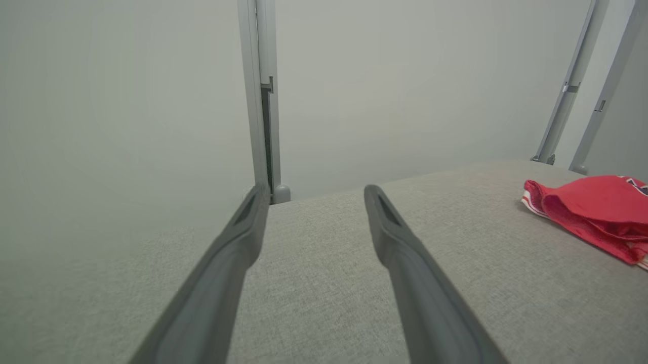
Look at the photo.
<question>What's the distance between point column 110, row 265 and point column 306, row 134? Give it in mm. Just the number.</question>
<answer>448</answer>
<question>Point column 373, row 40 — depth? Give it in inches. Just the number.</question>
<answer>22.3</answer>
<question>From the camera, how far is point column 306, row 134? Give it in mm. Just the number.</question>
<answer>607</answer>
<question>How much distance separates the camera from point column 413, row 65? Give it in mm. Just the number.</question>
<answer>633</answer>
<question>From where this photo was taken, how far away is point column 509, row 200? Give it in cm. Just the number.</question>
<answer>33.6</answer>
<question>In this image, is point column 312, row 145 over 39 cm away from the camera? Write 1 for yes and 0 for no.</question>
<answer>1</answer>
